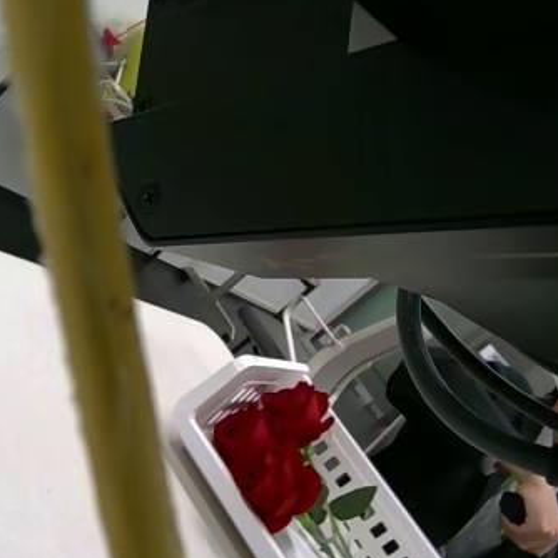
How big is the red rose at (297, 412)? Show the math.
Real span ≈ 6.9 cm
Edge pixels: (290, 389), (308, 445)
Apparent span = √((308 - 290)² + (445 - 389)²) = 59 px
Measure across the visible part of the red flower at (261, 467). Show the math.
Real span ≈ 7.2 cm
Edge pixels: (237, 484), (294, 444)
Apparent span = √((294 - 237)² + (484 - 444)²) = 70 px
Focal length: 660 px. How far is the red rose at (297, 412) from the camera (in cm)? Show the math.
Depth = focal length · real span / apparent span = 660 · 6.9 / 59 = 77.2 cm
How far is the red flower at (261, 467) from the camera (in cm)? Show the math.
Depth = focal length · real span / apparent span = 660 · 7.2 / 70 = 67.9 cm
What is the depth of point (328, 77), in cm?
6.9
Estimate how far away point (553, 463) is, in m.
0.128
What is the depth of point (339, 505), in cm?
75.7
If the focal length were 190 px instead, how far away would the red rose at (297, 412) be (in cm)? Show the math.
Depth = focal length · real span / apparent span = 190 · 6.9 / 59 = 22.2 cm
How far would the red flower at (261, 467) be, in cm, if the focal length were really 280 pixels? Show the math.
Depth = focal length · real span / apparent span = 280 · 7.2 / 70 = 28.8 cm
